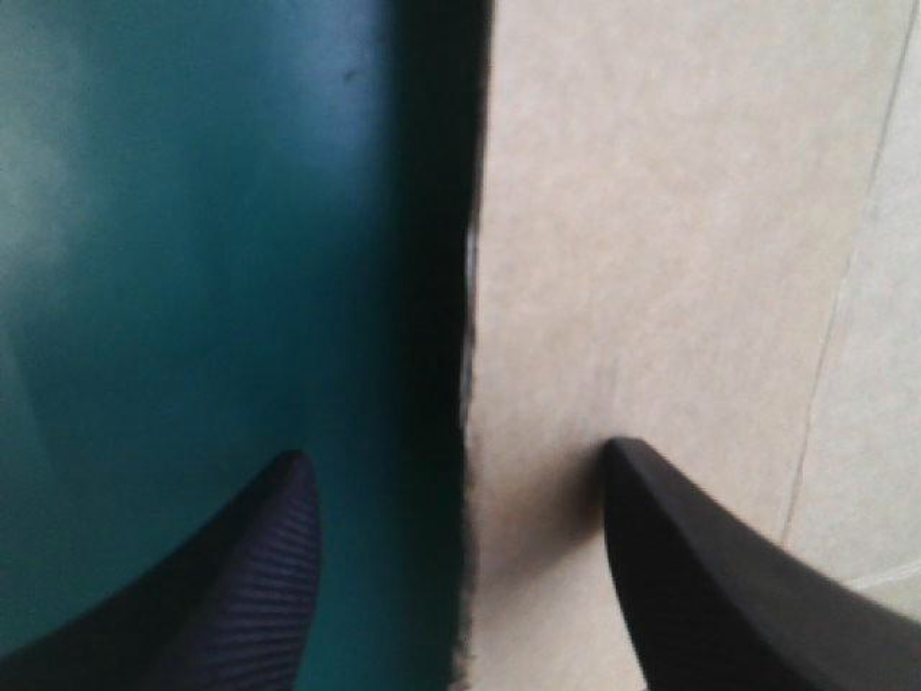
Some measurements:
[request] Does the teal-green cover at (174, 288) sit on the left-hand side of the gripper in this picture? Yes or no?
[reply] yes
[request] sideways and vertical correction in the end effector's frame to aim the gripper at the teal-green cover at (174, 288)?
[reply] left by 50 mm and up by 32 mm
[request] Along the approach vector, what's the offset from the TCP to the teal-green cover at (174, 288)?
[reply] ~16 mm
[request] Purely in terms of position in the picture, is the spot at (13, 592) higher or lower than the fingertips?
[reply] lower
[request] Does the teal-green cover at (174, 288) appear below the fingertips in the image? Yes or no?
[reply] no
